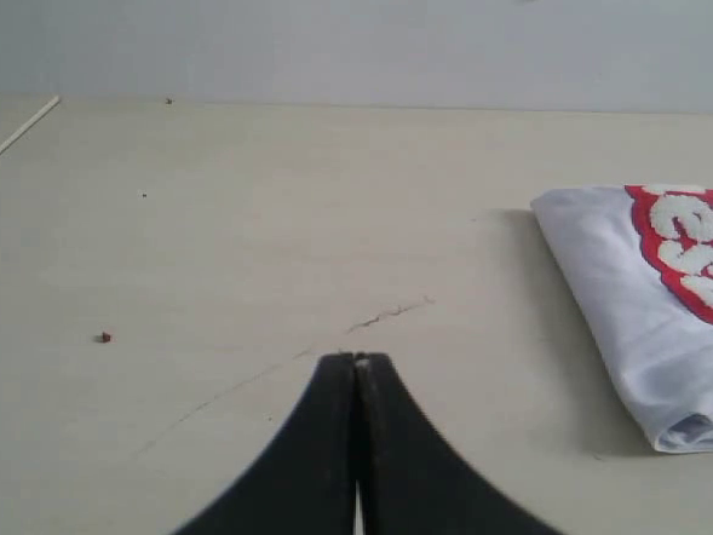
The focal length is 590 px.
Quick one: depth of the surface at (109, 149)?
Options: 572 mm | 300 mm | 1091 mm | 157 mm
572 mm
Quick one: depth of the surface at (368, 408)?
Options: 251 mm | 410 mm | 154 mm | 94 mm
94 mm
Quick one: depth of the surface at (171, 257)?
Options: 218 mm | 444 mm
444 mm
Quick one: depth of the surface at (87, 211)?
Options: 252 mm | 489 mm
489 mm
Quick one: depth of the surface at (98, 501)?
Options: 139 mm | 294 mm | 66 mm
294 mm
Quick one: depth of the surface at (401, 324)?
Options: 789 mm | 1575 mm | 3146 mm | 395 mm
395 mm
